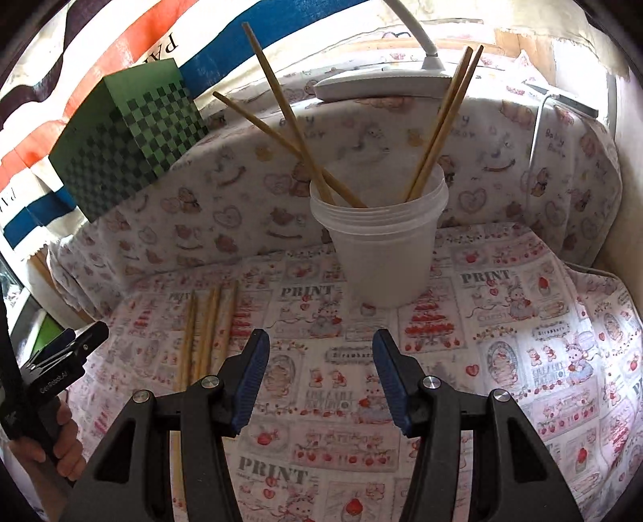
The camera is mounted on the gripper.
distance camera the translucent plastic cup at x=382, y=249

Approximately 6.0 inches.

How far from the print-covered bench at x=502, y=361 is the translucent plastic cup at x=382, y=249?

Approximately 5.0 inches.

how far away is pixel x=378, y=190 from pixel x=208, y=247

Approximately 8.5 inches.

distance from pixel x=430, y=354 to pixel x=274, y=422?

Approximately 5.0 inches.

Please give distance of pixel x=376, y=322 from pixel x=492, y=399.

Approximately 5.4 inches.

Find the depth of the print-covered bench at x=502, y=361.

Approximately 5.5 inches.

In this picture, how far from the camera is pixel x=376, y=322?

Approximately 7.8 inches.

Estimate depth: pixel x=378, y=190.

Approximately 8.4 inches.

